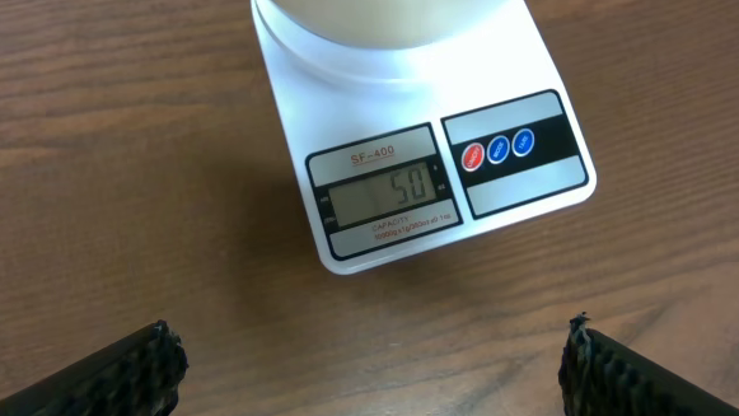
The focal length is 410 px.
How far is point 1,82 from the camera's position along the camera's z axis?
0.775 feet

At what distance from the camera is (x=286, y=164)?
0.749 ft

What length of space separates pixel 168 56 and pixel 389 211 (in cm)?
16.2

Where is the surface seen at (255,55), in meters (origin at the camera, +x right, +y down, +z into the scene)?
(-0.068, -0.091, 0.245)

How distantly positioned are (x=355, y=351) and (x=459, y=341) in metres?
0.052

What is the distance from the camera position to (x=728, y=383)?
20.5 cm

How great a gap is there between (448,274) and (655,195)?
129 millimetres

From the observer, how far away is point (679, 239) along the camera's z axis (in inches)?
8.81

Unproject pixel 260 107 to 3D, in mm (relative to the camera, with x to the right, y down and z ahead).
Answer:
(-63, -57, 237)

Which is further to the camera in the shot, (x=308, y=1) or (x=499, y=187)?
(x=499, y=187)

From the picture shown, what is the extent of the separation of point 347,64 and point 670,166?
19.4cm

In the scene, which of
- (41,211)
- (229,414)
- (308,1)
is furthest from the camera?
(41,211)

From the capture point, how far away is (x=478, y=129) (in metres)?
0.215

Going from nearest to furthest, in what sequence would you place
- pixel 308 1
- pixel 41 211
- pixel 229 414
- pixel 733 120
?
pixel 308 1, pixel 229 414, pixel 41 211, pixel 733 120

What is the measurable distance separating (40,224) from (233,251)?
0.338 ft

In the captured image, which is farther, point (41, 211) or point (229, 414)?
point (41, 211)

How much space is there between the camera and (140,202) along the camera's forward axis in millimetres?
220

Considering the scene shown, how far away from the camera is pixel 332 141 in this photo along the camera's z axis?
21.0cm

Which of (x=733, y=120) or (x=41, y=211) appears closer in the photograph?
(x=41, y=211)

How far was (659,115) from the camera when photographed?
243 mm

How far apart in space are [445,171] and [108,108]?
19.2 centimetres

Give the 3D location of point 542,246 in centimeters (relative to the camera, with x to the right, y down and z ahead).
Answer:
(9.3, 2.1, 22.1)

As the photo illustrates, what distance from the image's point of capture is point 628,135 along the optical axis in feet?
0.784
